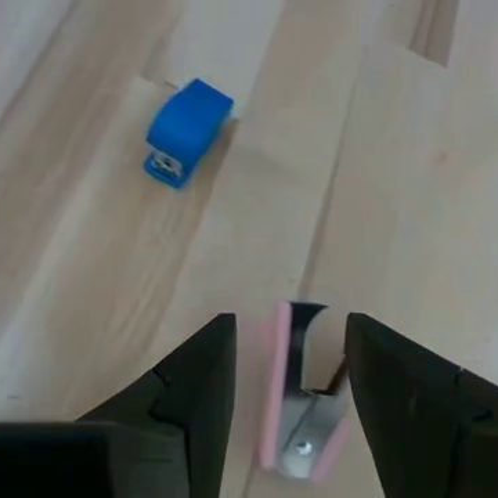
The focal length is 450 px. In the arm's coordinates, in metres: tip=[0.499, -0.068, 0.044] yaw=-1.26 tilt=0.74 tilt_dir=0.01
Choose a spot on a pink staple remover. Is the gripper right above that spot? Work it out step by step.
Pink staple remover: at (303, 417)
Where the gripper would land: (244, 356)
Offset right in the picture ≈ 0.017 m
Offset up in the picture ≈ -0.020 m
Picture right, in the arm's axes = (cos(yaw), sin(yaw)) = (cos(-1.26), sin(-1.26)) = (0.306, -0.952)
Picture up, in the arm's axes = (-sin(yaw), cos(yaw)) = (0.952, 0.306)
Move = offset right * picture right + offset up * picture up = 0.017 * (0.306, -0.952) + (-0.020) * (0.952, 0.306) = (-0.014, -0.022) m
New position = tip + move = (0.499, -0.068) + (-0.014, -0.022) = (0.485, -0.090) m
Length of the move = sqrt((-0.014)^2 + (-0.022)^2) = 0.026 m
Lined up (within 0.02 m)? 0.026 >= 0.02, so no
